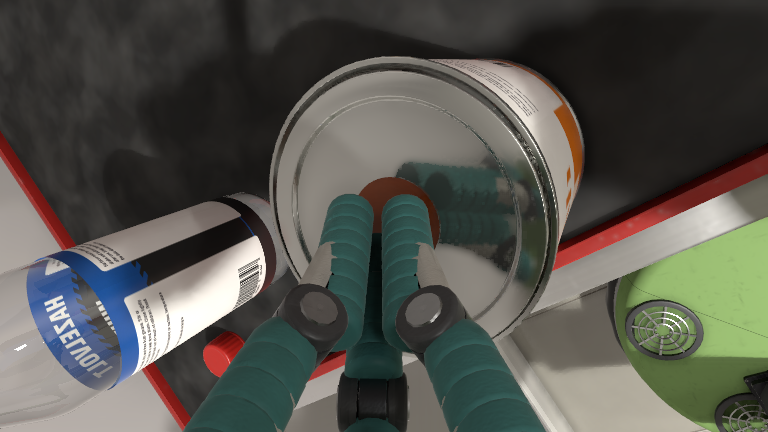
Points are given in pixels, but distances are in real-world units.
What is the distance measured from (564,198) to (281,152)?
0.339 feet

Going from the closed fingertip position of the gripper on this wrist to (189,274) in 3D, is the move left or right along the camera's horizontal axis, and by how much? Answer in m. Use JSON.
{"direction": "left", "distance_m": 0.108}

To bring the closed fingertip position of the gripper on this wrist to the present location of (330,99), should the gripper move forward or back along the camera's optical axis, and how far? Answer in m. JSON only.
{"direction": "forward", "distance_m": 0.018}

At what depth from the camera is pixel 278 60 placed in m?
0.296

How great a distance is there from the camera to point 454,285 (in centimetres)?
15.0

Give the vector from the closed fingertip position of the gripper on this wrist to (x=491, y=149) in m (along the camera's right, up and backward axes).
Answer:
(0.033, 0.028, 0.000)

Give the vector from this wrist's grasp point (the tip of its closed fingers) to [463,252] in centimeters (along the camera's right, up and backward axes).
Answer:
(2.8, -0.3, -1.5)

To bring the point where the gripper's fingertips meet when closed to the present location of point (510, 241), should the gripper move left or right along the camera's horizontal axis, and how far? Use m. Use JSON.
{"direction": "right", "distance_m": 0.041}

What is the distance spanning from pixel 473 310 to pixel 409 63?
0.269 feet

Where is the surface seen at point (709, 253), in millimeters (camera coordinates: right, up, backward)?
(615, -71, -849)

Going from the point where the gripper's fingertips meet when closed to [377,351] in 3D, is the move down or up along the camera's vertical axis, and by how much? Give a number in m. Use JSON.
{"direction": "down", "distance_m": 0.023}

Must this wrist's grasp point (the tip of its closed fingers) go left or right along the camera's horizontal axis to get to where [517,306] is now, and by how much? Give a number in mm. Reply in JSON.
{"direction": "right", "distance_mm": 44}

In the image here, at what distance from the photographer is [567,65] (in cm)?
22.1

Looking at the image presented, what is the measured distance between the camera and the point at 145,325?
9.04 inches

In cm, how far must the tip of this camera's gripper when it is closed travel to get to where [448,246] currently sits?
2.9

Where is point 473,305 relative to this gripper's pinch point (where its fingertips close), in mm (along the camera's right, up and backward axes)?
(32, -21, -19)

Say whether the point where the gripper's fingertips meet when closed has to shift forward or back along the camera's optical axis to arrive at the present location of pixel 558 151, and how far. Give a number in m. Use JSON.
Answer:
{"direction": "forward", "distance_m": 0.026}

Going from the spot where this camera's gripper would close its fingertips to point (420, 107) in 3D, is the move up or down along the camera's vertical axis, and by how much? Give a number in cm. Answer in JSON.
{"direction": "up", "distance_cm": 4.1}

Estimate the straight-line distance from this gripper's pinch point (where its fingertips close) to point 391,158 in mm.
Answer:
32

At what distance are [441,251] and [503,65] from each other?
10.2 cm
